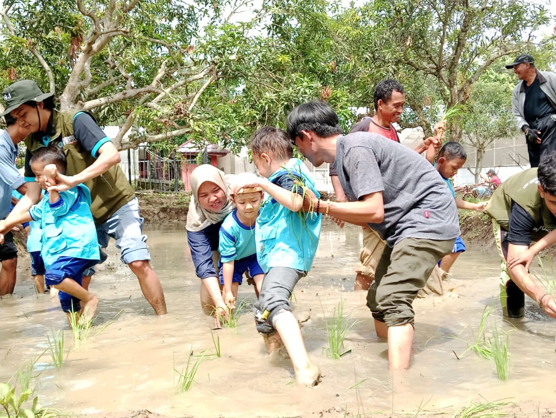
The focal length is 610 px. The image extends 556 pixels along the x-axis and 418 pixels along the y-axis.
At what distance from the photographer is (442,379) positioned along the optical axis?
315cm

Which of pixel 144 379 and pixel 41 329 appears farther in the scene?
pixel 41 329

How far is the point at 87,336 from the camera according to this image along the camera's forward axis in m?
4.08

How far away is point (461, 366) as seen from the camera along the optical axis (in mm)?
3391

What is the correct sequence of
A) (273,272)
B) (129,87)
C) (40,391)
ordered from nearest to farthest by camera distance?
(40,391) < (273,272) < (129,87)

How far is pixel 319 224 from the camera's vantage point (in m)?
3.74

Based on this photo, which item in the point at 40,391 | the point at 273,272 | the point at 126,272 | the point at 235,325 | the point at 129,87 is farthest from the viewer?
the point at 129,87

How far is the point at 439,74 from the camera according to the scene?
14514mm

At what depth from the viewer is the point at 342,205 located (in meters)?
3.18

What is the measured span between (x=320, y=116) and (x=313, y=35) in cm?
940

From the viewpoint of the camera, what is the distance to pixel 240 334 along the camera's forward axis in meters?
4.18

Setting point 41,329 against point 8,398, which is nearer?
point 8,398

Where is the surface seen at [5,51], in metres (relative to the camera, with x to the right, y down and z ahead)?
(-5.11, -2.94, 11.09)

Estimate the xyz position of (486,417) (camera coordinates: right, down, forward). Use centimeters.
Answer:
(82, 82, 245)

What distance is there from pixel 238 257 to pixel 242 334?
2.03ft

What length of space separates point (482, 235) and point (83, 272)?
7522 millimetres

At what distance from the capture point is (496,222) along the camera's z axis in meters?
4.76

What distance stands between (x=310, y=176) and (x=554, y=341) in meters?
1.92

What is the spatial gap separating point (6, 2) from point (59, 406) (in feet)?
35.7

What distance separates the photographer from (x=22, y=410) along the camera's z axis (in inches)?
92.3

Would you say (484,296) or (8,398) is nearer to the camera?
(8,398)

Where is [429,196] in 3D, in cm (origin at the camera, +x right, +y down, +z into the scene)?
(86, -7, 352)

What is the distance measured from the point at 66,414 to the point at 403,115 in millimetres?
18962
